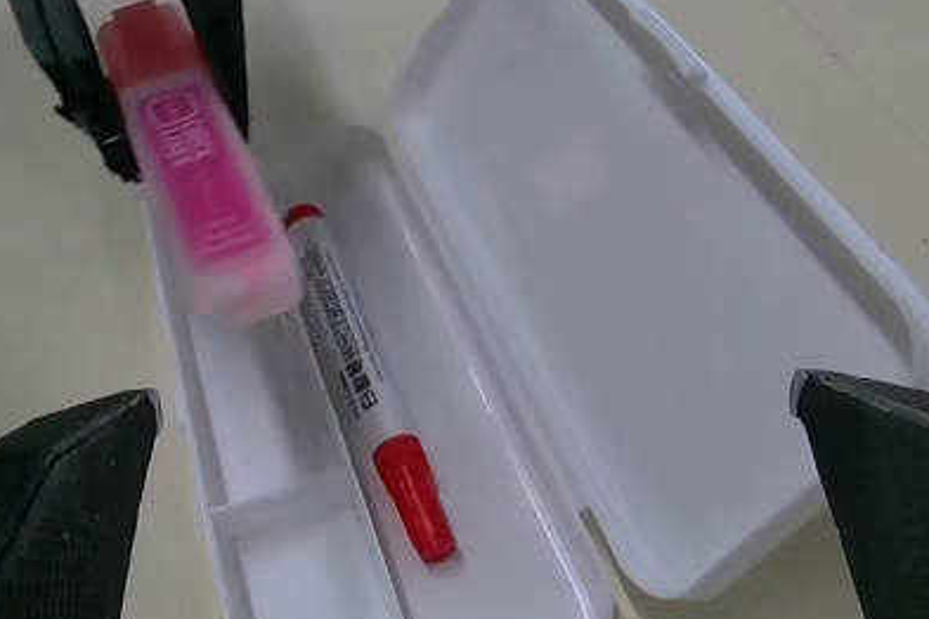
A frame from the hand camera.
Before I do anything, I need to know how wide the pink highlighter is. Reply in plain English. In reality, the pink highlighter is 0.024m wide.
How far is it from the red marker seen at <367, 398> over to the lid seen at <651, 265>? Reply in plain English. distance from the red marker seen at <367, 398> to the lid seen at <651, 265> is roughly 0.081m
